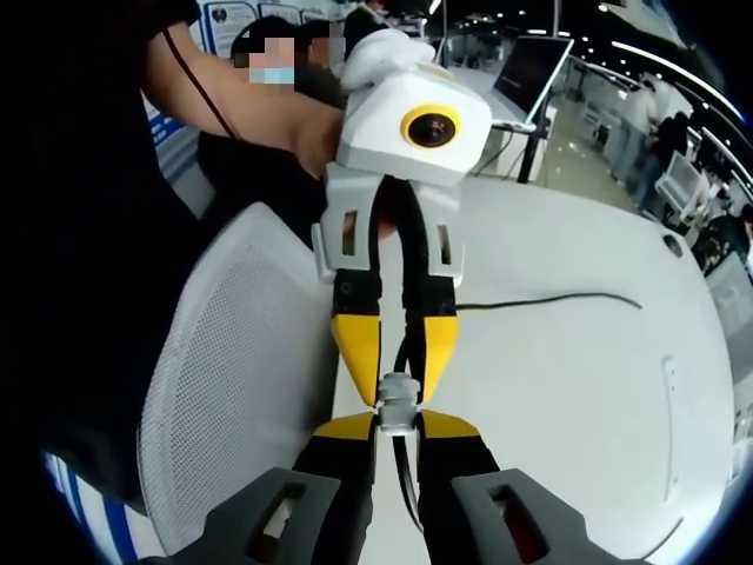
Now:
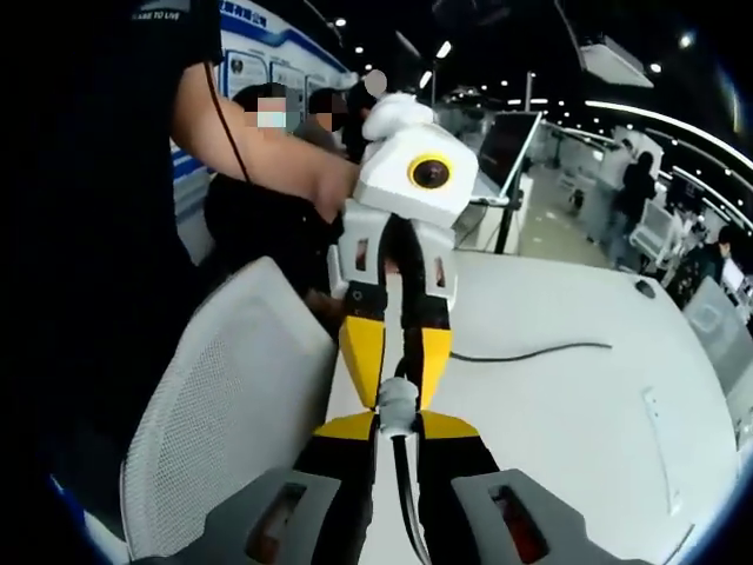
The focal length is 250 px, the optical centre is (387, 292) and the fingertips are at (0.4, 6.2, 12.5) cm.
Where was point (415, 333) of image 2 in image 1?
[417, 321]
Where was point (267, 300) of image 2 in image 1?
[264, 248]
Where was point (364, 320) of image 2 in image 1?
[355, 317]
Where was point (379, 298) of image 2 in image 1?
[372, 287]
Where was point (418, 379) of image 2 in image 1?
[420, 373]
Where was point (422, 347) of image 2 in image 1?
[425, 338]
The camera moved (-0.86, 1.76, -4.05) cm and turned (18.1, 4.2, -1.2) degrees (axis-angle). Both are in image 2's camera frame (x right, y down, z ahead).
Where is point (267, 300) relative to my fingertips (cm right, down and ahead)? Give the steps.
Same point in image 1: (264, 248)
Lens distortion: small
With the camera's turn undone = (264, 248) rotated by (-18.1, -4.2, 1.2) degrees = (241, 325)
Disparity in x = 241 - 267 = -26 px
Pixels from centre = 241 - 387 = -146 px
Depth = (focal length * move right - pixels from centre * move ahead) / disparity = (250 * (-0.86) - (-146) * (-4.05)) / (-26) = (-215 - 591.3) / (-26) = -806.3 / (-26) = 31.0 cm
Right of the camera ~ -16.2 cm
Down from the camera ~ 1.1 cm
Offset = (right, down, depth) - fingertips = (-16.2, 1.1, 31.0) - (0.4, 6.2, 12.5) = (-16.6, -5.1, 18.5) cm
Between the fingers? no
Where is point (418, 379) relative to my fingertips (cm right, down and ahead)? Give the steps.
Same point in image 1: (420, 373)
Lens distortion: small
With the camera's turn undone = (420, 373) rotated by (-18.1, -4.2, 1.2) degrees = (403, 474)
Disparity in y = 474 - 379 = 95 px
Pixels from centre = 474 - 292 = 182 px
Depth = (focal length * move down - pixels from centre * move ahead) / disparity = (250 * 1.76 - 182 * (-4.05)) / 95 = (440 - (-737.1)) / 95 = 1177.1 / 95 = 12.4 cm
Right of the camera ~ 1.6 cm
Down from the camera ~ 4.5 cm
Offset = (right, down, depth) - fingertips = (1.6, 4.5, 12.4) - (0.4, 6.2, 12.5) = (1.2, -1.7, -0.1) cm
Between the fingers? maybe
